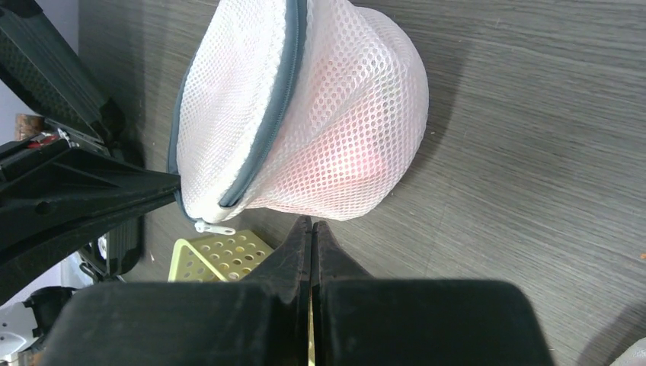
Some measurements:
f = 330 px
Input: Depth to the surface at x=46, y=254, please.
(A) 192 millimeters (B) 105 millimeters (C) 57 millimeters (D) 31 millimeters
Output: (A)
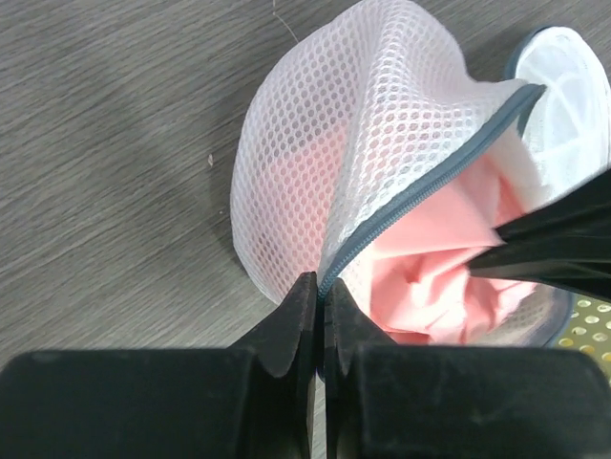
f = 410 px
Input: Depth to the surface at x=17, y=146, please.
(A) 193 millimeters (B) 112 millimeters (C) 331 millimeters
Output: (A)
